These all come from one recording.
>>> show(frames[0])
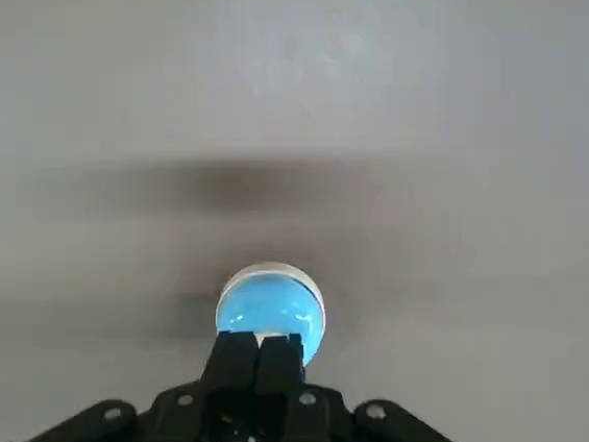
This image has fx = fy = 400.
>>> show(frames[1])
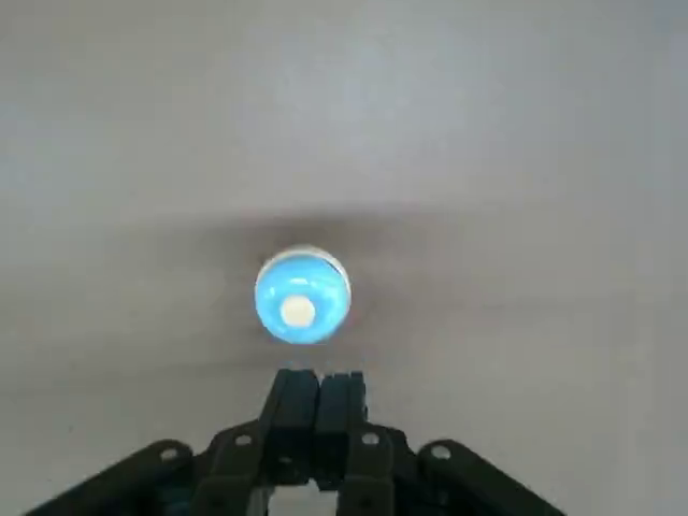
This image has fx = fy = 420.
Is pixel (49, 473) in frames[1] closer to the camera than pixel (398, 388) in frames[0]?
No.
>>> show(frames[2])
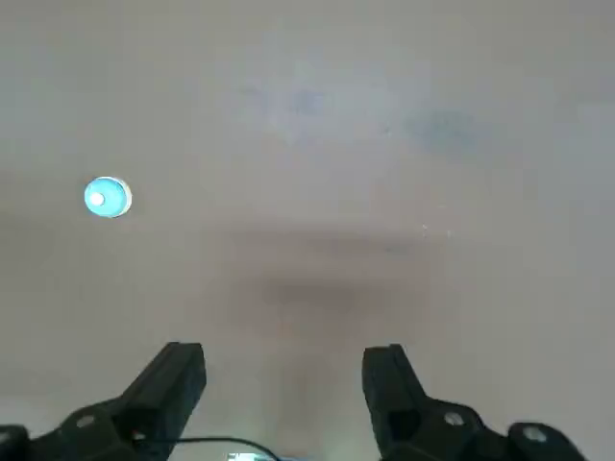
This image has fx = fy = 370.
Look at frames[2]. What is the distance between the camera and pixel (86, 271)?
60.7 cm.
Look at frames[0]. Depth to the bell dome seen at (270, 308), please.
20.5 cm.
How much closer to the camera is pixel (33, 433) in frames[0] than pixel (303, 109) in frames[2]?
29.5 cm.
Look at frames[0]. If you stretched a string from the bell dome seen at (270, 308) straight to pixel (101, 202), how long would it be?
10.9 cm.
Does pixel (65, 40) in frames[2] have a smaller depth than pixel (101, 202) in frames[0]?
No.
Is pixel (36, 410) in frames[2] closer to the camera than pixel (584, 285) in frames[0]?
No.
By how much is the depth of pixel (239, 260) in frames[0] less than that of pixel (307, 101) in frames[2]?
31.6 cm.
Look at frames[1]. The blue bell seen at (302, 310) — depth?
24.9 cm.
